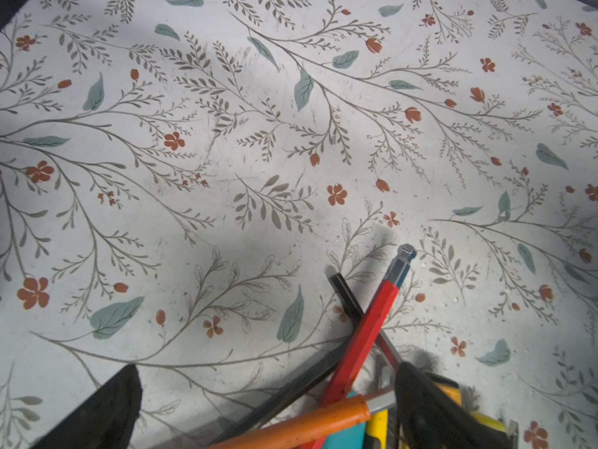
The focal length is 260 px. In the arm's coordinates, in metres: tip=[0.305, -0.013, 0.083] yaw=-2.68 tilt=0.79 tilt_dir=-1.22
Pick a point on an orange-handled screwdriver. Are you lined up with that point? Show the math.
Orange-handled screwdriver: pixel (283, 436)
Spot straight below the gripper: (252, 356)
Gap right in the image ≈ 0.015 m
Gap up in the image ≈ -0.034 m
Image right, in the arm's axes = (cos(yaw), sin(yaw)) = (cos(-2.68), sin(-2.68)) = (-0.895, -0.445)
Image up, in the arm's axes = (-sin(yaw), cos(yaw)) = (0.445, -0.895)
Move = gap right · image right + gap up · image up = 0.015 · (-0.895, -0.445) + (-0.034) · (0.445, -0.895) = (-0.029, 0.024) m
New position = tip + move = (0.305, -0.013) + (-0.029, 0.024) = (0.276, 0.011) m
Distance to move = √((-0.029)² + 0.024²) = 0.038 m
Lined up (within 0.02 m)? 0.038 ≥ 0.02, so no
